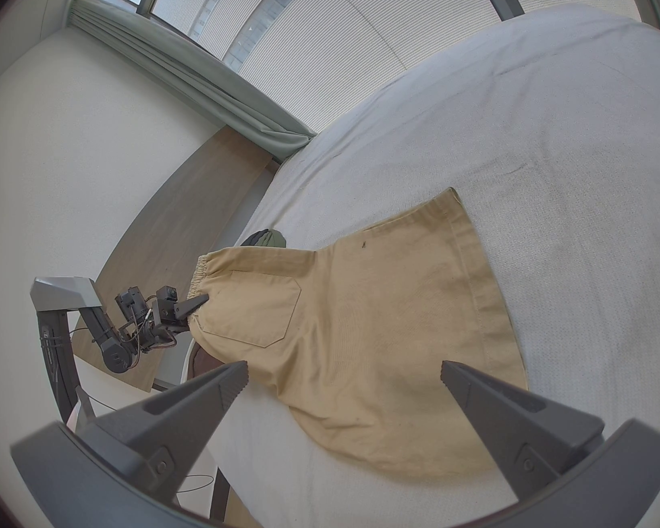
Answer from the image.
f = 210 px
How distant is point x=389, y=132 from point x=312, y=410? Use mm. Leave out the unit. 546
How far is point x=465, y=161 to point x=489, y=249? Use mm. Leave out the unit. 141
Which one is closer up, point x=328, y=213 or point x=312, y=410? point x=312, y=410
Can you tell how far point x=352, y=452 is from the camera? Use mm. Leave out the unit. 153
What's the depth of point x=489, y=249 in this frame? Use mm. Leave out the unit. 157
